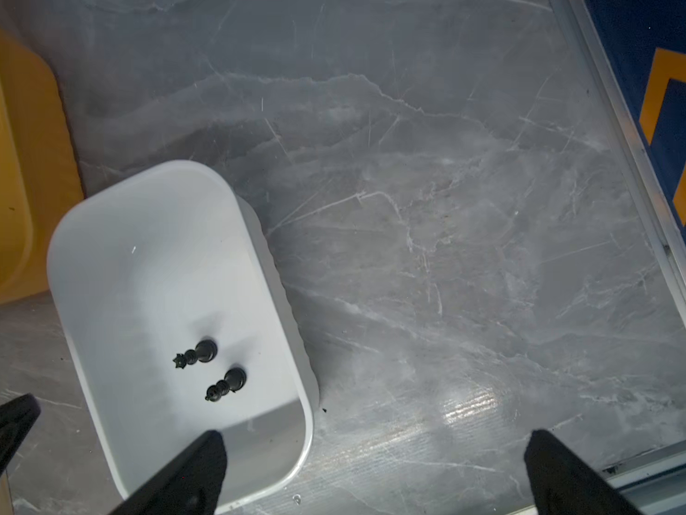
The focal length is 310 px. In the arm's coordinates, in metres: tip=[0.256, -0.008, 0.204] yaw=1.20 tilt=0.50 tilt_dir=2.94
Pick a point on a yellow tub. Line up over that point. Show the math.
Yellow tub: pixel (22, 178)
Spot straight below the gripper: (391, 330)
Offset right in the image ~ -0.290 m
Offset up in the image ~ 0.122 m
Image right, in the arm's axes = (cos(yaw), sin(yaw)) = (cos(1.20), sin(1.20)) = (0.362, 0.932)
Image up, in the arm's axes = (-sin(yaw), cos(yaw)) = (-0.932, 0.362)
Move = offset right * image right + offset up * image up = -0.290 * (0.362, 0.932) + 0.122 * (-0.932, 0.362) = (-0.219, -0.226) m
New position = tip + move = (0.256, -0.008) + (-0.219, -0.226) = (0.037, -0.234) m
Length of the move = sqrt((-0.219)**2 + (-0.226)**2) = 0.315 m
Lined up before the move (within 0.02 m)? 0.315 >= 0.02, so no
